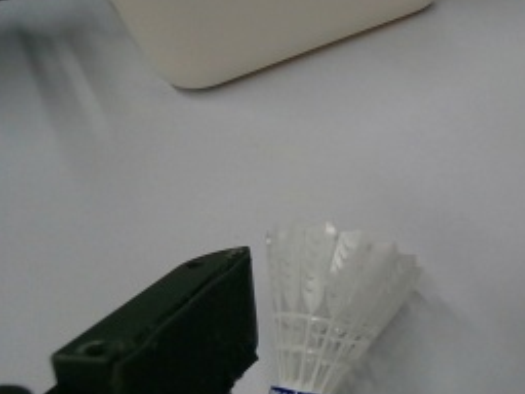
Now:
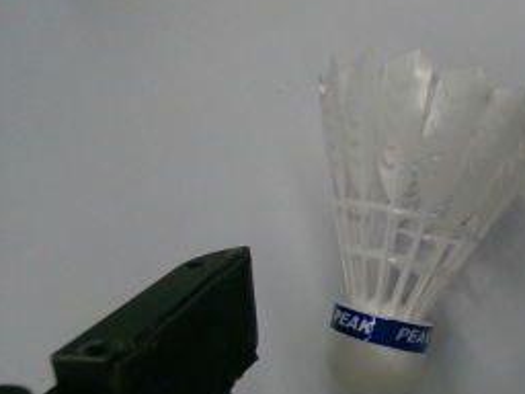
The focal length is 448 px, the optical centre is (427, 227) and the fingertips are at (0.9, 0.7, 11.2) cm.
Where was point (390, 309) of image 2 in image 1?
[309, 386]
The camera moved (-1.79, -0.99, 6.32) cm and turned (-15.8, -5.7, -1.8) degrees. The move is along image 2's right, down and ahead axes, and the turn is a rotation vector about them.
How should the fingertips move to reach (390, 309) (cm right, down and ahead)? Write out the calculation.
Same point in image 1: (309, 386)
Lens distortion: small
Corrected for the turn = (309, 386) rotated by (15.8, 5.7, 1.8) degrees = (358, 252)
Shift in y = 252 - 309 = -57 px
Pixels from centre = 252 - 227 = 25 px
Depth = (focal length * move down - pixels from centre * move ahead) / shift = (448 * (-0.99) - 25 * 6.32) / (-57) = (-443.52 - 158) / (-57) = -601.52 / (-57) = 10.6 cm
Right of the camera = (x - centre x) * depth / focal length = (390 - 427) * 10.6 / 448 = -0.9 cm
Down from the camera = (y - centre y) * depth / focal length = (309 - 227) * 10.6 / 448 = 1.9 cm
Offset = (right, down, depth) - fingertips = (-0.9, 1.9, 10.6) - (0.9, 0.7, 11.2) = (-1.8, 1.2, -0.6) cm
Between the fingers? maybe
